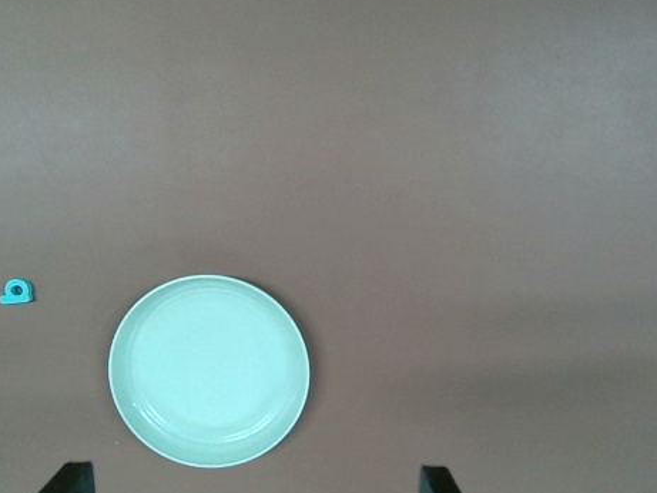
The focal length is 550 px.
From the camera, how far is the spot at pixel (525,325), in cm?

Depth: 56.8 cm.

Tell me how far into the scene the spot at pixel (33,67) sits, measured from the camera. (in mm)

About 523 mm.

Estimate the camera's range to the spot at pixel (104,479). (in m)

0.565 m.

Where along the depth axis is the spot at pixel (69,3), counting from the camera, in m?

Looks like 0.519 m.

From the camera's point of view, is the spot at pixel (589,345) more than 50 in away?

no

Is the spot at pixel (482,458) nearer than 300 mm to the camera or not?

no

